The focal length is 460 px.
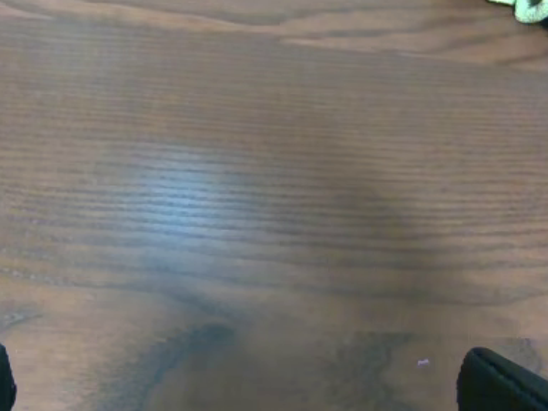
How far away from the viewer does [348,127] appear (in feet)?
0.86

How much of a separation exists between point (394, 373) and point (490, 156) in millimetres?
140

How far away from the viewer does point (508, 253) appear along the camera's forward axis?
237 mm

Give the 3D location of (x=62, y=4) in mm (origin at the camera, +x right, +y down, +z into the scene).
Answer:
(-129, -123, 272)

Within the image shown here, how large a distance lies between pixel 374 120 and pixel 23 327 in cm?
20.5

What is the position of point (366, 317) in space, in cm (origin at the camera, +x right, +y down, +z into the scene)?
(4.0, 4.9, 20.6)

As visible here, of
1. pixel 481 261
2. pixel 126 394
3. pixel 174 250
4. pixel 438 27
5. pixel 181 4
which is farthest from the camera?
pixel 438 27

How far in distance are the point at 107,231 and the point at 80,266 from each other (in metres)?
0.02

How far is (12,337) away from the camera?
0.17 metres

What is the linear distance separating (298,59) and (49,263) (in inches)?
7.24

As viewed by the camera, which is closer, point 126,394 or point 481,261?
point 126,394

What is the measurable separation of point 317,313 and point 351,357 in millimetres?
23

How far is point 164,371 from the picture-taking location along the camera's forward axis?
177 millimetres

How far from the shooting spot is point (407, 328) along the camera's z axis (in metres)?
0.21

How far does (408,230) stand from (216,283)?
99 millimetres

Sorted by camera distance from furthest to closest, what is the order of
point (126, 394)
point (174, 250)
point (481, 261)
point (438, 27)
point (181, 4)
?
1. point (438, 27)
2. point (181, 4)
3. point (481, 261)
4. point (174, 250)
5. point (126, 394)

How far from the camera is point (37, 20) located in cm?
26.2

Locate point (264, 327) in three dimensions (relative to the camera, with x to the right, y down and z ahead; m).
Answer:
(-0.004, 0.051, 0.194)

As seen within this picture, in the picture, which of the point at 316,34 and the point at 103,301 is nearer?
the point at 103,301

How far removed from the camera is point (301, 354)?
191mm

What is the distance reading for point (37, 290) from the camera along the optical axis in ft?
0.60

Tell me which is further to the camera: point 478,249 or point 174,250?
point 478,249

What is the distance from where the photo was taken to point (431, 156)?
0.26 m
